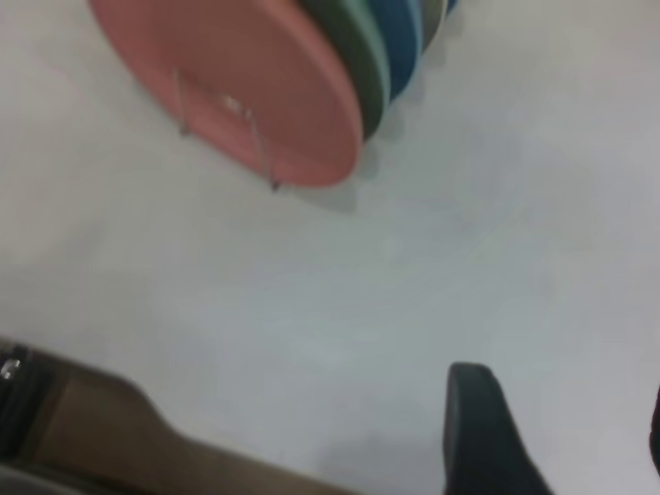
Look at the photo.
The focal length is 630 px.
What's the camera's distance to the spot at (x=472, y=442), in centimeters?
9.7 centimeters or so.
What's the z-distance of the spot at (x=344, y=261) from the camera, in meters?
It's roughly 0.476 meters from the lens.
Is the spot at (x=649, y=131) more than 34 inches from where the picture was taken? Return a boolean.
False
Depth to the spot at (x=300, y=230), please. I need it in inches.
Somewhere near 18.9 inches.
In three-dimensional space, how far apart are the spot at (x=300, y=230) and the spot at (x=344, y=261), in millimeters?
I get 42 millimeters.
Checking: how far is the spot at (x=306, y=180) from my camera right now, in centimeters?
Roughly 46.8 centimeters from the viewpoint.
